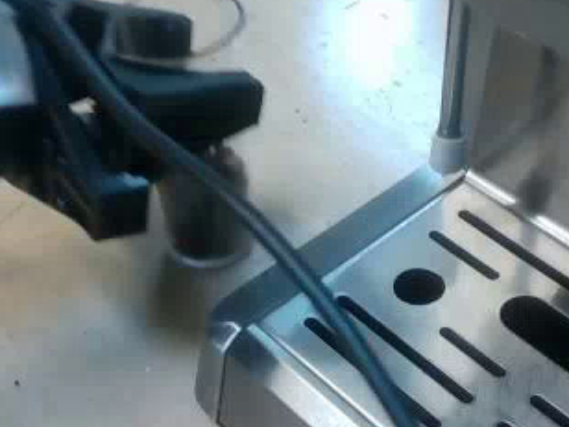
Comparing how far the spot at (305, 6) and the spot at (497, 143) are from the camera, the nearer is the spot at (497, 143).
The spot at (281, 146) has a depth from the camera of five hundred sixty-two millimetres.
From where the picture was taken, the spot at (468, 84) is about four hundred three millimetres away.
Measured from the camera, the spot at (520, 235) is four hundred twenty-five millimetres away.
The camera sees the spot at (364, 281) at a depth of four hundred fourteen millimetres.
